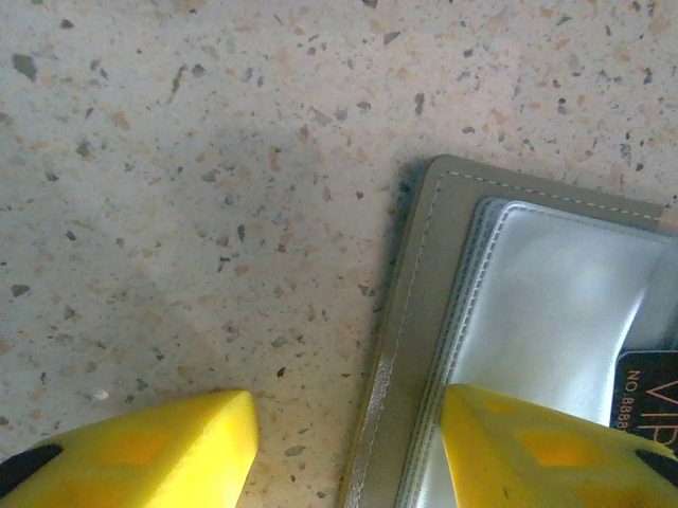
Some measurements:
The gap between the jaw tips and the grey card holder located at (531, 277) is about 0.050 metres.
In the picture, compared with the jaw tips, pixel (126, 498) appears lower.
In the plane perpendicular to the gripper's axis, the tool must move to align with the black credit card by 0.073 metres right and 0.000 metres up.
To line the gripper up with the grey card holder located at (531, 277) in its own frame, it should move 0.041 metres right and 0.027 metres up.
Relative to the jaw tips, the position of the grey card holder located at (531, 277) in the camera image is higher.
